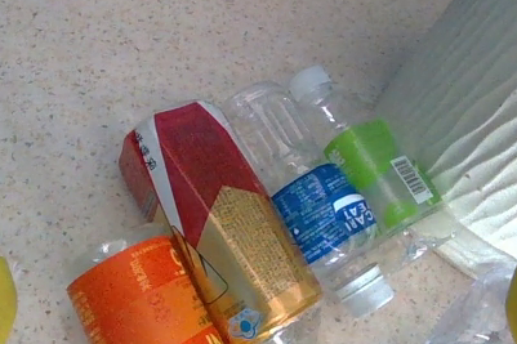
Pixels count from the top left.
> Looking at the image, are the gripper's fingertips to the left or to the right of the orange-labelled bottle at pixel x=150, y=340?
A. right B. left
A
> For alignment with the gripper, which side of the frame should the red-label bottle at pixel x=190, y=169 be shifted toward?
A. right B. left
A
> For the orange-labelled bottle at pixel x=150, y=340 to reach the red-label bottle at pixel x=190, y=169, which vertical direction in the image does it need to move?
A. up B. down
A
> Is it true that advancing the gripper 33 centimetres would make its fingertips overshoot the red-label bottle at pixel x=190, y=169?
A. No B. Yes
B
